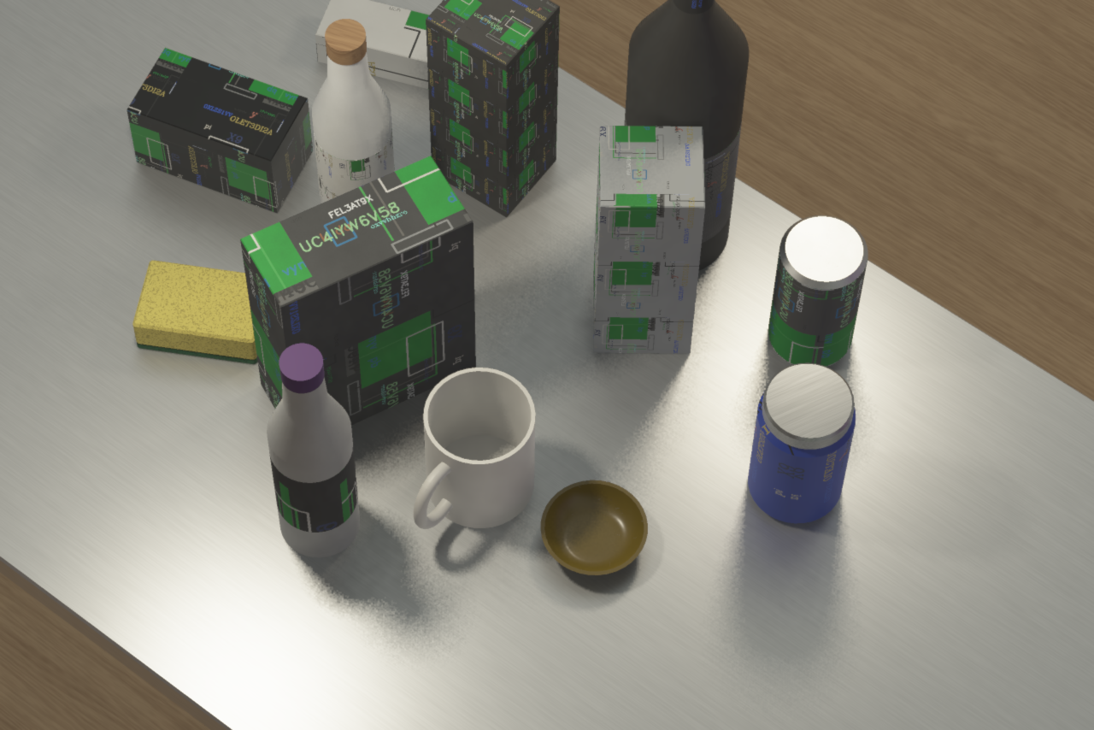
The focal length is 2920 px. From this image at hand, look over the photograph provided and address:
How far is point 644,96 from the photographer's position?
2.124m

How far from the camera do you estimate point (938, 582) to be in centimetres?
216.4

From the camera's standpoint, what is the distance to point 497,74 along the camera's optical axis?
217.5 centimetres

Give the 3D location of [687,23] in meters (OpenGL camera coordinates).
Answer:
(0.100, 0.243, -2.073)

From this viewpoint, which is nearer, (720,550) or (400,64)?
(720,550)

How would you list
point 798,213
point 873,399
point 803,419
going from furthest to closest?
point 798,213 > point 873,399 > point 803,419

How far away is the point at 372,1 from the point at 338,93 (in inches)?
9.58

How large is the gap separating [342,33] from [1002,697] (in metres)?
0.681

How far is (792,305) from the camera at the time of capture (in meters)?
2.191

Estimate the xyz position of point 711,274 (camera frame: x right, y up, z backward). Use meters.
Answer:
(0.130, 0.071, -2.303)

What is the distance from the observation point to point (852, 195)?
3457 mm

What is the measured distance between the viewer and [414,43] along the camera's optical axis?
2371 mm

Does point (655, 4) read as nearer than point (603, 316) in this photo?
No

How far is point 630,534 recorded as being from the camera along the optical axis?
2.174 meters

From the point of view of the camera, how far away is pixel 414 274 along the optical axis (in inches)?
82.64

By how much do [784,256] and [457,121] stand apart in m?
0.284

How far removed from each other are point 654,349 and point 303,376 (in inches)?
14.68
